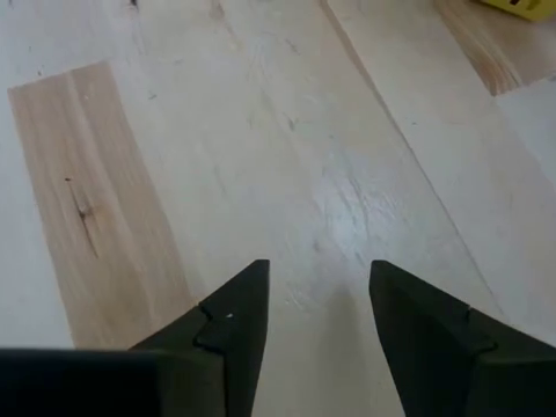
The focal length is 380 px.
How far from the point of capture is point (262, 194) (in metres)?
0.136

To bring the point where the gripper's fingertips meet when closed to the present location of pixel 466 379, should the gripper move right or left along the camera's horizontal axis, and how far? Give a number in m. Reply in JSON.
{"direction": "right", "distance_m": 0.017}

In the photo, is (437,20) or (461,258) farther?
(437,20)

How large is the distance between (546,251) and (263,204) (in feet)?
0.343

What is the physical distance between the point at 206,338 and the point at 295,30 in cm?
13.8

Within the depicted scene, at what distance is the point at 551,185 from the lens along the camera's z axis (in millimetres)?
142

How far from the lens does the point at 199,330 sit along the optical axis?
64mm

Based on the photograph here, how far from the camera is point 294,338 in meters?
0.122

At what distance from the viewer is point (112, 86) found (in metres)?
0.147

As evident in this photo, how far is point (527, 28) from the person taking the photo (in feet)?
0.537

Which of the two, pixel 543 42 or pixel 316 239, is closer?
pixel 316 239

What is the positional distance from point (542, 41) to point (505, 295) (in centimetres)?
11.6

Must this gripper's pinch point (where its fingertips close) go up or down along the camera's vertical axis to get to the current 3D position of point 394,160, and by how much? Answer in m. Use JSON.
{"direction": "up", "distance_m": 0.037}

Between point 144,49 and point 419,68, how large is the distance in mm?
113

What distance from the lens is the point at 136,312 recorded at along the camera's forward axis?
4.84 inches

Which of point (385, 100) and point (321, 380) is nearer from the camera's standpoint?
point (321, 380)

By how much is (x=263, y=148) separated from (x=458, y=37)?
100mm

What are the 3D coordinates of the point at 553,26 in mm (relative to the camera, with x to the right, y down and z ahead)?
(123, -82, 165)

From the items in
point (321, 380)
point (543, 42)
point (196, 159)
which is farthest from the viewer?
point (543, 42)

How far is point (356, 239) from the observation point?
0.133m

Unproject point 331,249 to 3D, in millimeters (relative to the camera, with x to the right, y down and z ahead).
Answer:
(19, 14, 132)

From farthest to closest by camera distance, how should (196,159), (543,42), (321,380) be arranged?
(543,42) → (196,159) → (321,380)

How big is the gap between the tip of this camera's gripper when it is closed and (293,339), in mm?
28

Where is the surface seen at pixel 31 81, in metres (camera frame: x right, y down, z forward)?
(-0.095, -0.049, 0.146)

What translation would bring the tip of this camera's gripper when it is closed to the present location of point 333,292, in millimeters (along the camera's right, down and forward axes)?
(6, 10, 18)

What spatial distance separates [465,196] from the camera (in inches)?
5.49
